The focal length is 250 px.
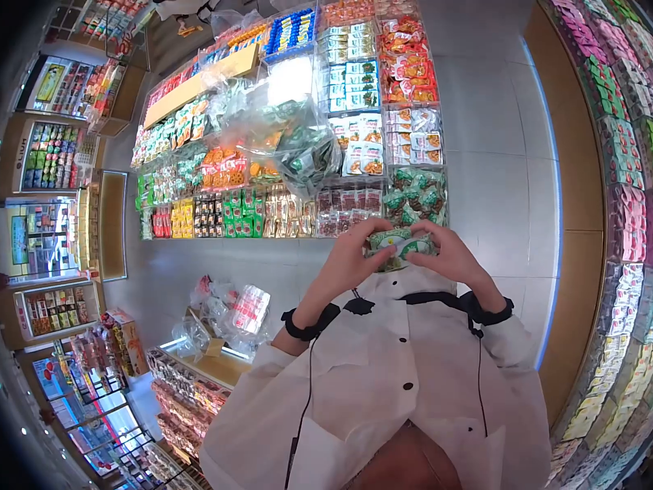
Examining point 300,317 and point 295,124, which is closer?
point 300,317

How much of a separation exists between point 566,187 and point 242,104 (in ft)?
5.83

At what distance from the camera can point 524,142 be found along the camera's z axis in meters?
1.12

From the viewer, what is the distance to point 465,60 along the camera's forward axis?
4.209ft

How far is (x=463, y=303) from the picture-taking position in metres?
0.41

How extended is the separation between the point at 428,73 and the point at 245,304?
196.1 centimetres

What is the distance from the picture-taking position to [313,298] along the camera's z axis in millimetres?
391

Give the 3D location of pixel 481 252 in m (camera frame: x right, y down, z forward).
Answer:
(0.943, 0.044, 1.315)

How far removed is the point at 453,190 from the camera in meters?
1.41

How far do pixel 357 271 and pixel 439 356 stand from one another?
0.18 meters

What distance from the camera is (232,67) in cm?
74.1

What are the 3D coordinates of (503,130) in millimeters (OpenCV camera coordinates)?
(1118, -741, 1172)

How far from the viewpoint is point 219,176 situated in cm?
98.7

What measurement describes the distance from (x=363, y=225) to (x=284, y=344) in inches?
9.70

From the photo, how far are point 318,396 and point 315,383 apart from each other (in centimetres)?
2.3

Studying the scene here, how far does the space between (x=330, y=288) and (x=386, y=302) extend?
5.30 inches

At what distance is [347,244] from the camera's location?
0.38 m

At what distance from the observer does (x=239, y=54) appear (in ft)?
2.70

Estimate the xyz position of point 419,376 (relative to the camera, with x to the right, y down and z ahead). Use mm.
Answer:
(108, 158, 254)
